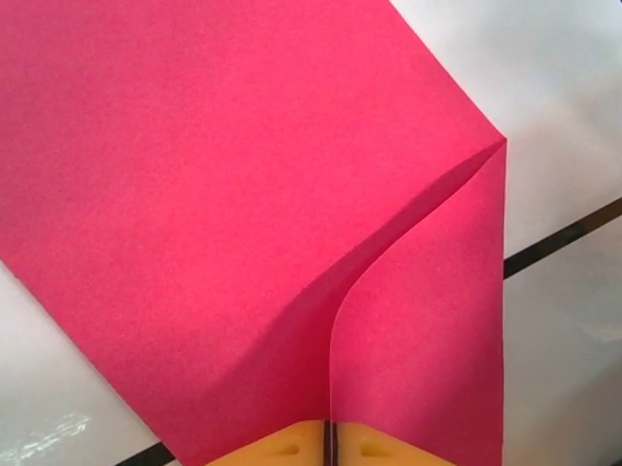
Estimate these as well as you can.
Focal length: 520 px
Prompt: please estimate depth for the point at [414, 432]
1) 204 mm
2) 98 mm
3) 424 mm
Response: 2

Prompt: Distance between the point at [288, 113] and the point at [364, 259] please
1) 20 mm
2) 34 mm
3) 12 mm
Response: 2

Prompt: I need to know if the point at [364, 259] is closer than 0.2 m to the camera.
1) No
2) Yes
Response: 2

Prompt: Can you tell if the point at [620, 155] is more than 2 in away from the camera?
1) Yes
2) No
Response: 1

